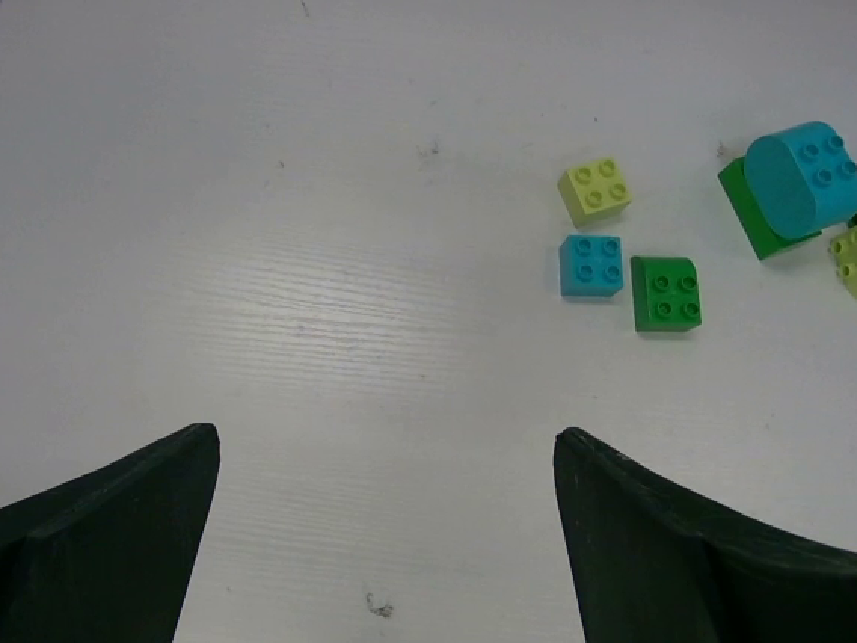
A lid slides in horizontally and hides the cyan lego at pixel (798, 169) only after hiding the green lego at pixel (666, 279). From which side of the image does it enter: left or right?
left
Placing cropped thumbnails of the cyan lego at pixel (798, 169) and the green lego at pixel (666, 279) side by side in their original left-to-right order, which would be at the right end, the cyan lego at pixel (798, 169) or the green lego at pixel (666, 279)?
the cyan lego
